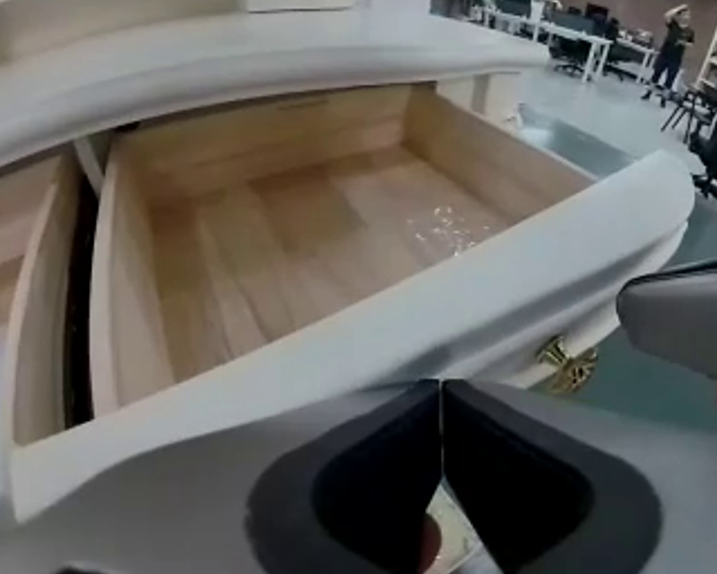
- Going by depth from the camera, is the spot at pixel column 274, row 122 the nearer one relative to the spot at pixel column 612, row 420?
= No.
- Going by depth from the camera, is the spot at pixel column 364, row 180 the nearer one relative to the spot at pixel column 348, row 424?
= No.
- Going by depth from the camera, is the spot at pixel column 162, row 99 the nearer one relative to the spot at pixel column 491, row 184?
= Yes.
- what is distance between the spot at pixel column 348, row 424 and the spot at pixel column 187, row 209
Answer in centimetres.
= 28.6
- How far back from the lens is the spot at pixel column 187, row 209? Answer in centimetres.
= 30.2
